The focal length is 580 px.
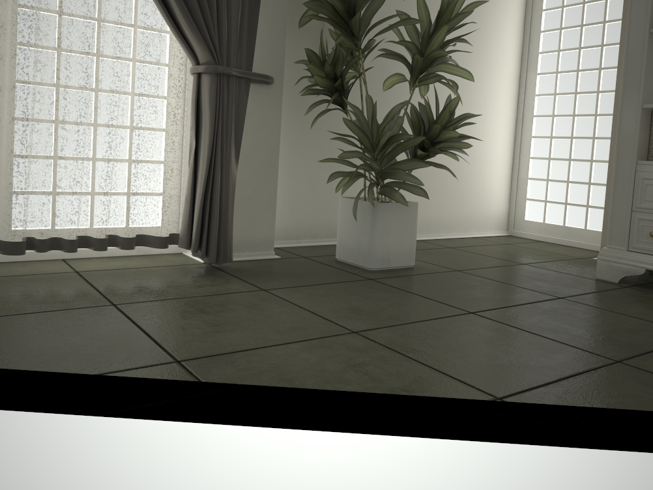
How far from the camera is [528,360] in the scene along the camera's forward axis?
1.80 metres

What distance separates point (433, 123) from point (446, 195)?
4.56 feet

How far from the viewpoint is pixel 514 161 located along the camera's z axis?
4.75 m

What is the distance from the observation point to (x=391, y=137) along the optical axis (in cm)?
278

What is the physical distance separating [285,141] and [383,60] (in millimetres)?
949

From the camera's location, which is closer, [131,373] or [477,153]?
[131,373]

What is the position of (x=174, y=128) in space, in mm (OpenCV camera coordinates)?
(-704, -542, 2635)

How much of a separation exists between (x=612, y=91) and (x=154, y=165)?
327cm

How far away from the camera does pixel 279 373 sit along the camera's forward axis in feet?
5.14

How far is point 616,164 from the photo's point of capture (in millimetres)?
3071

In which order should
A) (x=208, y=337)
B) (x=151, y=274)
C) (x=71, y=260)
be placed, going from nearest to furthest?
(x=208, y=337)
(x=151, y=274)
(x=71, y=260)

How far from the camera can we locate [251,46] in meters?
2.71

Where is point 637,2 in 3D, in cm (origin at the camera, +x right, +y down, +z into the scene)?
(163, -127, 291)

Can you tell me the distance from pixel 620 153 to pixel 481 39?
1.72m

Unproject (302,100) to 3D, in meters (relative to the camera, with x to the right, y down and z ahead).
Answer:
(-0.15, -0.89, 3.48)

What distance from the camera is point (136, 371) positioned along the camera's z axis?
4.98 feet

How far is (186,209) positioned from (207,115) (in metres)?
0.44

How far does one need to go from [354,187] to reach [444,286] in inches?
50.6

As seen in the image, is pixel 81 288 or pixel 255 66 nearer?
pixel 81 288

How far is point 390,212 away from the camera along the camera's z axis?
3.00 meters

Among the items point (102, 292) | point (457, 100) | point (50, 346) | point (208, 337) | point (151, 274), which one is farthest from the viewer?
point (457, 100)

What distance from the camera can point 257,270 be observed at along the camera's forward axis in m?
2.82

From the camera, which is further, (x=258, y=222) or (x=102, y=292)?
(x=258, y=222)
